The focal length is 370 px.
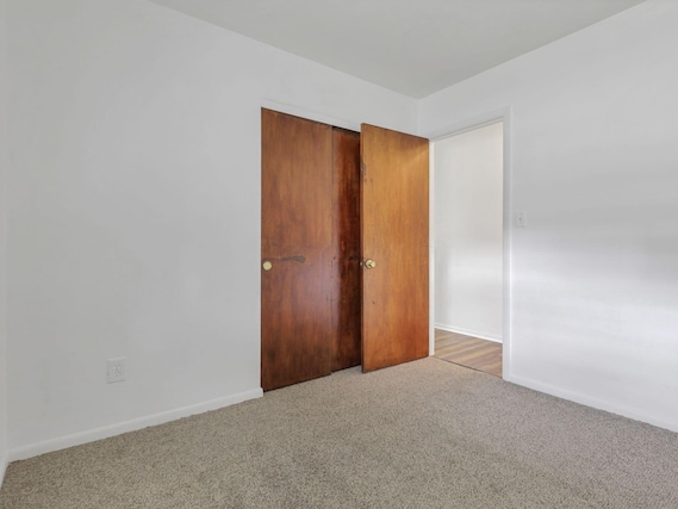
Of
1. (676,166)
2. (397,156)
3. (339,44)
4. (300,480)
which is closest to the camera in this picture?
(300,480)

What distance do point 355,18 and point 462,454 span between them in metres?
2.55

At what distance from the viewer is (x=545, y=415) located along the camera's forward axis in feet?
7.22

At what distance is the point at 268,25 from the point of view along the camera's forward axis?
7.87 feet

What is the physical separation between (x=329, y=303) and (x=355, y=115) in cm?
160

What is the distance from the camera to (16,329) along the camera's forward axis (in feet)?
6.04

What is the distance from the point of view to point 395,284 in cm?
322

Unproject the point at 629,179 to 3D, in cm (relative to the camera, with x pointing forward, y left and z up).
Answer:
(216, -177, 46)

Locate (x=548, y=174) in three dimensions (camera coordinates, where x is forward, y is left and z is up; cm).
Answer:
(255, -149, 57)

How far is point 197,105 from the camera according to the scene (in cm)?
235

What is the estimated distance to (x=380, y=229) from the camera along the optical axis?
312 centimetres

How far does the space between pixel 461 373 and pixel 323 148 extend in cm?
215

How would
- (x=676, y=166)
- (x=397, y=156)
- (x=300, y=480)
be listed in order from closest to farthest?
(x=300, y=480) → (x=676, y=166) → (x=397, y=156)

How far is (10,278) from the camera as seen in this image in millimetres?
1828

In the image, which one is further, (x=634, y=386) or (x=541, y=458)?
(x=634, y=386)

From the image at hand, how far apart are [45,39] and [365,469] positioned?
2608 mm

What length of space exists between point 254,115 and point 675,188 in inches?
103

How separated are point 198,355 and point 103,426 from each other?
0.58 m

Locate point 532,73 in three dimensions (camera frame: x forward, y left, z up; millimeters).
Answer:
(2632, -1416, 1325)

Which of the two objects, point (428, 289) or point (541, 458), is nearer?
point (541, 458)

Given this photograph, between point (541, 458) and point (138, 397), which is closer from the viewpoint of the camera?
point (541, 458)

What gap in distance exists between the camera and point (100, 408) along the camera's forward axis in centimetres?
205

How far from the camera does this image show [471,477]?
5.26 feet
